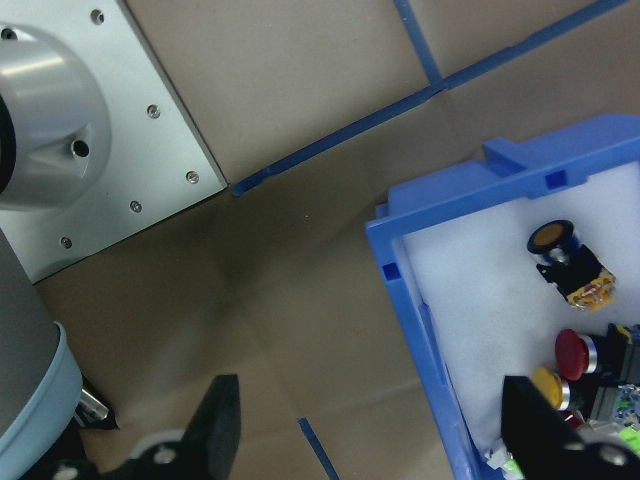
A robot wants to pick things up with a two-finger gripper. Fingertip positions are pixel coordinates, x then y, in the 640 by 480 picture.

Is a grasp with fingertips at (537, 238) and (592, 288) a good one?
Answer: No

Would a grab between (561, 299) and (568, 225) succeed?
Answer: No

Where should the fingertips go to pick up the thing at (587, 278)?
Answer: [[531, 285], [600, 239]]

